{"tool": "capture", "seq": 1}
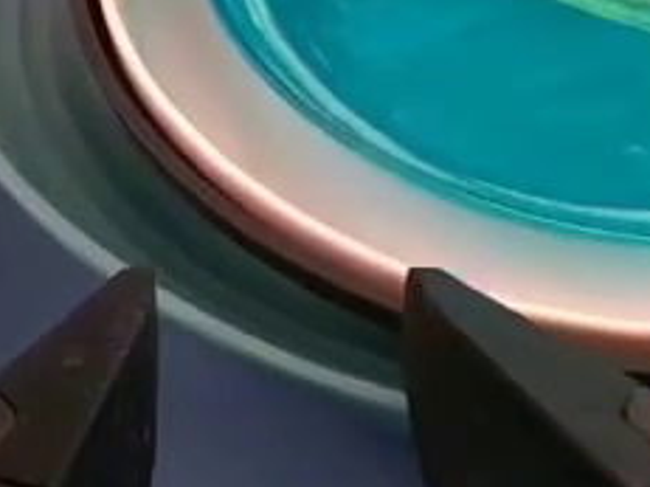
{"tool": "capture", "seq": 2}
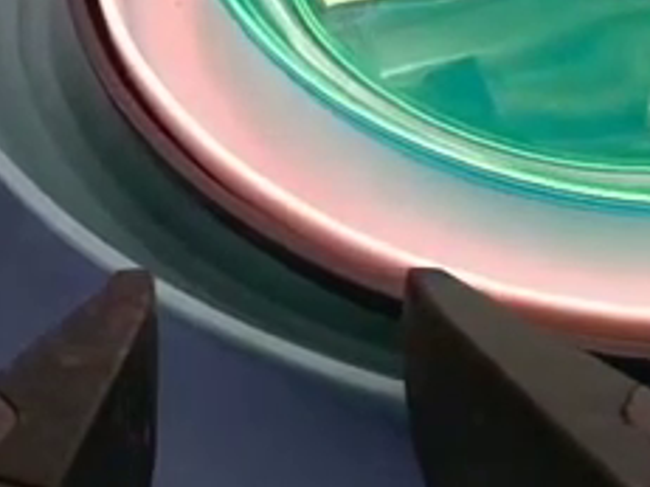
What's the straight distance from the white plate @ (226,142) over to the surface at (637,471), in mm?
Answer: 99 millimetres
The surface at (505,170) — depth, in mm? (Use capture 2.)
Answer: 151 millimetres
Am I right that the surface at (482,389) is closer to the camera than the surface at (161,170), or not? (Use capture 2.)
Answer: yes
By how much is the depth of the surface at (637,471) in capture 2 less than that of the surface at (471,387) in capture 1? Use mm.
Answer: 22 millimetres
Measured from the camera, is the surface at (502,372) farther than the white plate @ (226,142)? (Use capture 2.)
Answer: no
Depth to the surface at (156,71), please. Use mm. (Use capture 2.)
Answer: 158 millimetres
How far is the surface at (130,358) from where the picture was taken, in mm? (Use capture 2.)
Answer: 79 millimetres
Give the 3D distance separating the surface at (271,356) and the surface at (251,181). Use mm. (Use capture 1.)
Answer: 34 millimetres
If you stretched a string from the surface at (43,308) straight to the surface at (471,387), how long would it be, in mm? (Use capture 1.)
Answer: 93 millimetres
